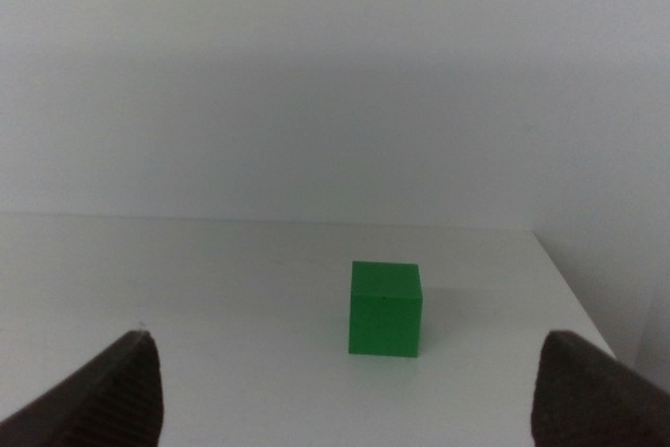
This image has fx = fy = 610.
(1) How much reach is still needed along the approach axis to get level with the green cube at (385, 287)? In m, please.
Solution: That'd be 0.297 m.
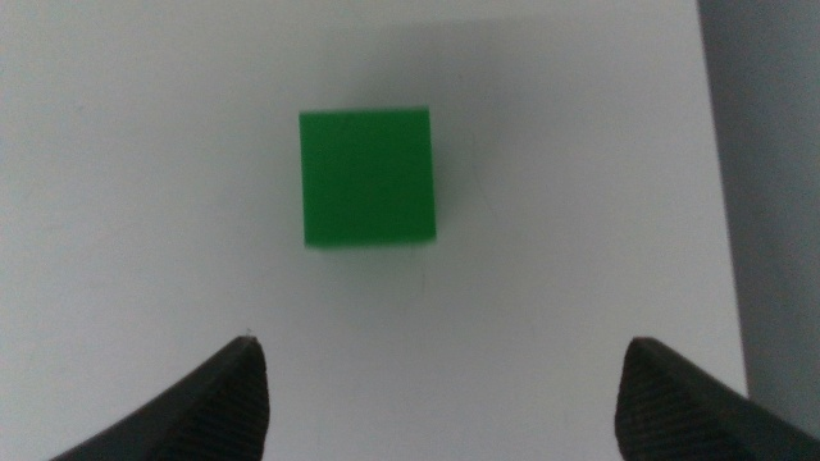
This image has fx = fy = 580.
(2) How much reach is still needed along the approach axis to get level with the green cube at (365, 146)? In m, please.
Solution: That'd be 0.116 m.
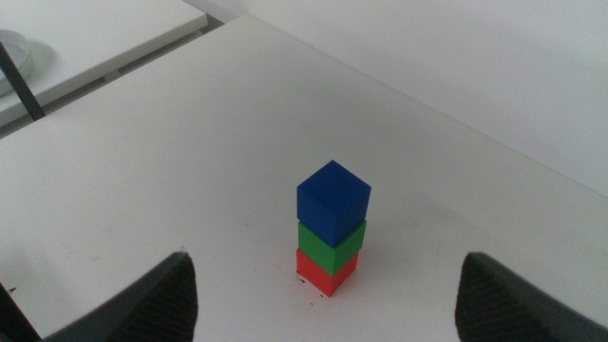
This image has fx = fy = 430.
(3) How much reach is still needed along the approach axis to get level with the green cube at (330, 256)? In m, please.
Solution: That'd be 0.264 m.
